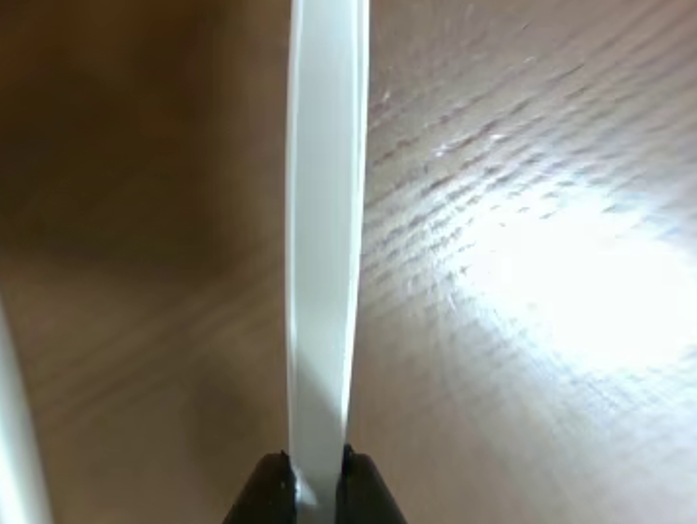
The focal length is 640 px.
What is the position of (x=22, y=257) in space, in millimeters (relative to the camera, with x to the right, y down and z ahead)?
(-59, -1, 110)

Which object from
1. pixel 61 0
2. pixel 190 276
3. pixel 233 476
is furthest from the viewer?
pixel 233 476

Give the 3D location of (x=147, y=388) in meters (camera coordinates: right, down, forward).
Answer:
(-0.041, 0.025, 0.125)

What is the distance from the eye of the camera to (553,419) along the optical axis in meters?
0.14

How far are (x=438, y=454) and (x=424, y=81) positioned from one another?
0.08m

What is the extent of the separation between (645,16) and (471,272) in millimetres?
50

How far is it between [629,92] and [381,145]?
0.137 ft

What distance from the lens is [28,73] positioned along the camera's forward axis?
0.316 ft

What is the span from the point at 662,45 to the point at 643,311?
51 millimetres

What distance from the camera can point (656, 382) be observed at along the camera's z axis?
136 millimetres

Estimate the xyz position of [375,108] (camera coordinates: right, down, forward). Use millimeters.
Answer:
(4, -25, 104)

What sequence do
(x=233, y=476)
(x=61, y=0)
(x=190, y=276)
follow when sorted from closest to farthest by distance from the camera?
1. (x=61, y=0)
2. (x=190, y=276)
3. (x=233, y=476)

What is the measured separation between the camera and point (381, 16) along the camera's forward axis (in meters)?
0.10

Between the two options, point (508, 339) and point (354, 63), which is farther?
point (508, 339)

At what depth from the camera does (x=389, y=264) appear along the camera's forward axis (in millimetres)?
118

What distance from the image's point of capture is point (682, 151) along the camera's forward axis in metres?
0.11

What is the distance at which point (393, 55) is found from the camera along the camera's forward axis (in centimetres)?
10.1

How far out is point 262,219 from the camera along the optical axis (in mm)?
111

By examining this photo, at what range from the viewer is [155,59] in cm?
9.7

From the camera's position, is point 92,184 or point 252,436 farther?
point 252,436

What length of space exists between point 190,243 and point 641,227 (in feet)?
0.27

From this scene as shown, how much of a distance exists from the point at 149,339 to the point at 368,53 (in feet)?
0.22

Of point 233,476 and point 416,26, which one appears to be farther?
point 233,476
